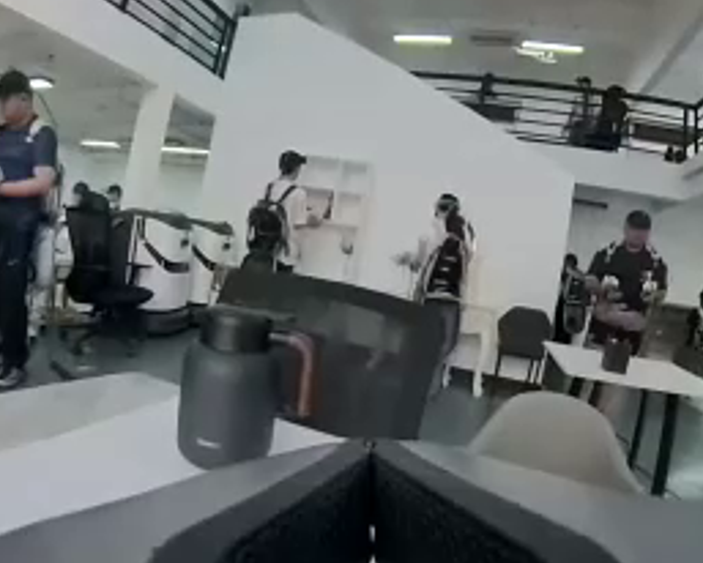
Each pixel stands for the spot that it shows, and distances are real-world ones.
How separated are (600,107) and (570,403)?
5.255 m

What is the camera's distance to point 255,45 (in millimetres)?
4260

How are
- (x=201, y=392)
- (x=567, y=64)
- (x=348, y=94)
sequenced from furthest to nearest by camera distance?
(x=567, y=64) > (x=348, y=94) > (x=201, y=392)

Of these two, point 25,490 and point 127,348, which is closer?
point 25,490

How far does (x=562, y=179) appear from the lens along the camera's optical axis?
3.410 meters

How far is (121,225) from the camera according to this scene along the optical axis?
309.6 cm

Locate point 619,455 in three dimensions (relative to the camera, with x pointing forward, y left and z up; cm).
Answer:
(78.1, -58.3, -39.5)

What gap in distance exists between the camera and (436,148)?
3716 mm

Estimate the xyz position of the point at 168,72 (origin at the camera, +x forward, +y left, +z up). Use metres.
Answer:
(3.682, 1.882, 2.089)

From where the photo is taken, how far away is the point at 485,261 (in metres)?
3.623

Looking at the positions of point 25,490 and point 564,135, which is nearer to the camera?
point 25,490

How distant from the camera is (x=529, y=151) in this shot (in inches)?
137.31

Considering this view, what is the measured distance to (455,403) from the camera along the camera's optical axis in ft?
10.169

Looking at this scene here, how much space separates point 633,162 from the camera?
4.124 meters

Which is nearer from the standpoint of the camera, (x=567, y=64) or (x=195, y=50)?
(x=195, y=50)

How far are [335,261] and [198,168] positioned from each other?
3.503 metres

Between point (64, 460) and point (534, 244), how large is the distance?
3690 mm

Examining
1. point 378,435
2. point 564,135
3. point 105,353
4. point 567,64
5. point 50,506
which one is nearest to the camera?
point 50,506

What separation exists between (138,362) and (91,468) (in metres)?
2.612

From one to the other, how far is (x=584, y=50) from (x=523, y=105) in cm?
343.9

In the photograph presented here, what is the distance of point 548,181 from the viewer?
3446mm

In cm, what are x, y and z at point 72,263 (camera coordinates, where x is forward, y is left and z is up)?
(264.7, 199.1, 9.6)

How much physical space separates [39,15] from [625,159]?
19.502 feet
